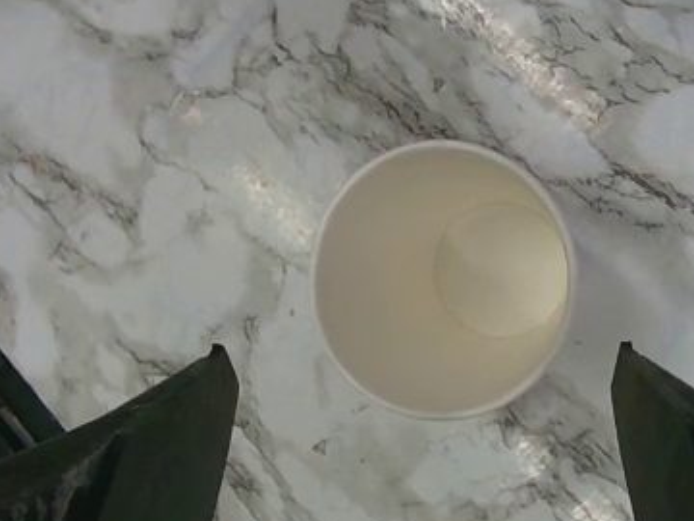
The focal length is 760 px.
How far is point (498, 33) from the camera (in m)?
0.34
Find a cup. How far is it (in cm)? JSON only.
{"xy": [444, 261], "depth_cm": 35.1}
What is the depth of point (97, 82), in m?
0.40
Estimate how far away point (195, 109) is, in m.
0.38
